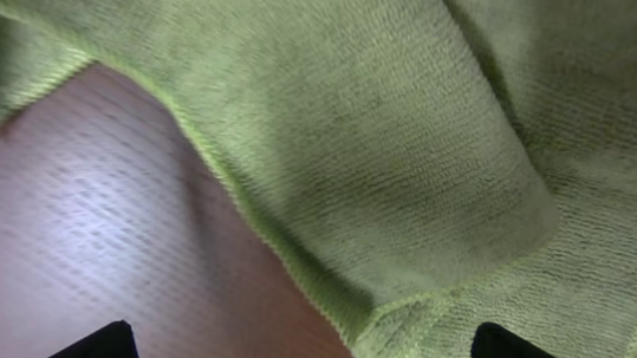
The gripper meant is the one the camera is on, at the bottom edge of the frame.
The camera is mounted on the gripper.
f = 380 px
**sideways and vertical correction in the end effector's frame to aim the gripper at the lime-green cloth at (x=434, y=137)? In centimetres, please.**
right 4.8, up 3.9

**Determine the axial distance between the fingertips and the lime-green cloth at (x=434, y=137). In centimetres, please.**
6.2

